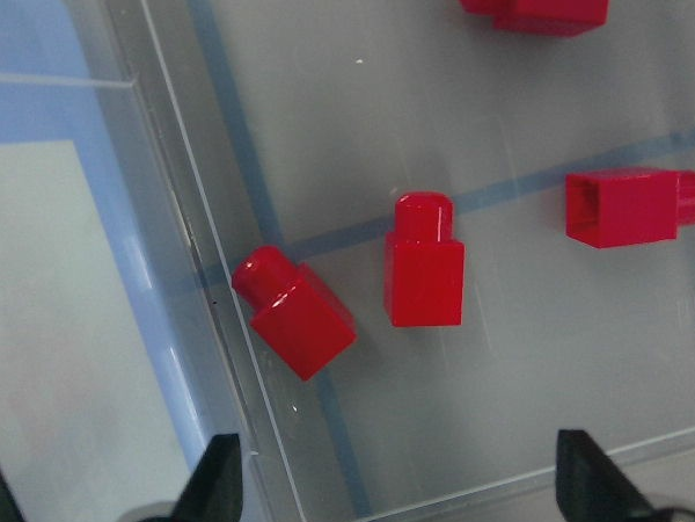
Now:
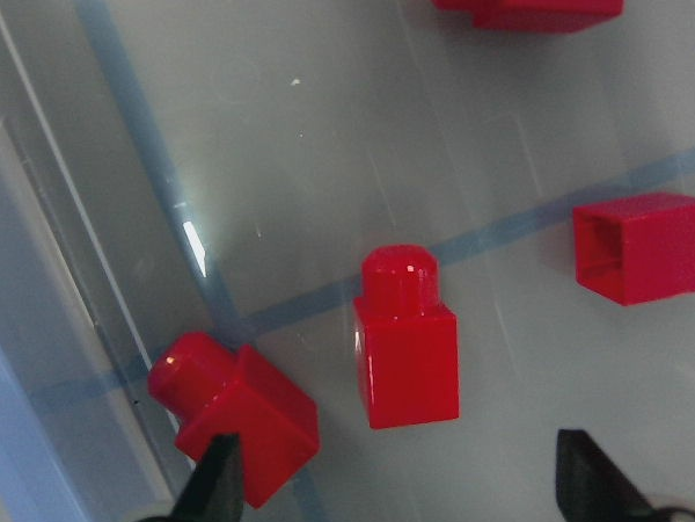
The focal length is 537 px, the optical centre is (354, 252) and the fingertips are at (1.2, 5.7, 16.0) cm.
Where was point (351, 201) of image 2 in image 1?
[391, 157]
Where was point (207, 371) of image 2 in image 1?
[276, 274]
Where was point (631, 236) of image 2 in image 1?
[606, 193]
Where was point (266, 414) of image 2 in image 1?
[317, 308]
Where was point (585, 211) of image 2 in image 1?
[575, 176]
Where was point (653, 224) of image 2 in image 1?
[624, 185]
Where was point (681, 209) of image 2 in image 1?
[647, 175]
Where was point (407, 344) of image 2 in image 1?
[424, 262]
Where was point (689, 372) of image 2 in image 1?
[647, 310]
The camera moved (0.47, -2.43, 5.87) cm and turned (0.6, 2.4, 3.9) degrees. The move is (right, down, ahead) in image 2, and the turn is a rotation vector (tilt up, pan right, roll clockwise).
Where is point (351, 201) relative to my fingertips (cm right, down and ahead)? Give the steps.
Match in image 1: (391, 157)
Lens distortion: small
Corrected for the turn = (391, 157) rotated by (-0.6, -2.4, -3.9) degrees = (362, 161)
Disparity in y = 161 - 201 = -40 px
Pixels from centre = 161 - 252 = -91 px
Depth = (focal length * move down - pixels from centre * move ahead) / disparity = (537 * (-2.43) - (-91) * 5.87) / (-40) = (-1304.91 - (-534.17)) / (-40) = -770.74 / (-40) = 19.3 cm
Right of the camera = (x - centre x) * depth / focal length = (351 - 354) * 19.3 / 537 = -0.1 cm
Down from the camera = (y - centre y) * depth / focal length = (201 - 252) * 19.3 / 537 = -1.8 cm
From the fingertips = (right, down, depth) - fingertips = (-0.1, -1.8, 19.3) - (1.2, 5.7, 16.0) = (-1.3, -7.5, 3.3) cm
Between the fingers? no
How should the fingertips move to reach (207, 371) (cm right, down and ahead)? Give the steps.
Match in image 1: (276, 274)
Lens distortion: small
Corrected for the turn = (276, 274) rotated by (-0.6, -2.4, -3.9) degrees = (255, 286)
Disparity in y = 286 - 371 = -85 px
Pixels from centre = 286 - 252 = 34 px
Depth = (focal length * move down - pixels from centre * move ahead) / disparity = (537 * (-2.43) - 34 * 5.87) / (-85) = (-1304.91 - 199.58) / (-85) = -1504.49 / (-85) = 17.7 cm
Right of the camera = (x - centre x) * depth / focal length = (207 - 354) * 17.7 / 537 = -4.8 cm
Down from the camera = (y - centre y) * depth / focal length = (371 - 252) * 17.7 / 537 = 3.9 cm
From the fingertips = (right, down, depth) - fingertips = (-4.8, 3.9, 17.7) - (1.2, 5.7, 16.0) = (-6.0, -1.8, 1.7) cm
Between the fingers? no
